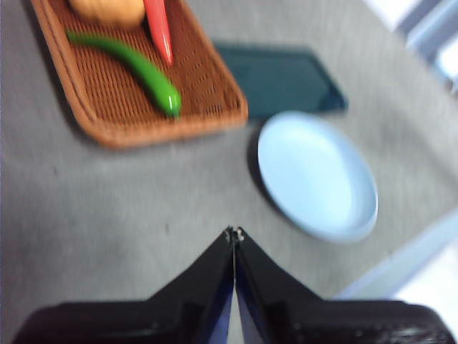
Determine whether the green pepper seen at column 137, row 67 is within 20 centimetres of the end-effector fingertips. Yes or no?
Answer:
no
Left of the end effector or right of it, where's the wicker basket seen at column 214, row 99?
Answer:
Pretty sure it's left.
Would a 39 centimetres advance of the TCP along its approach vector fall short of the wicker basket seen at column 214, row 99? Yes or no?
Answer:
no
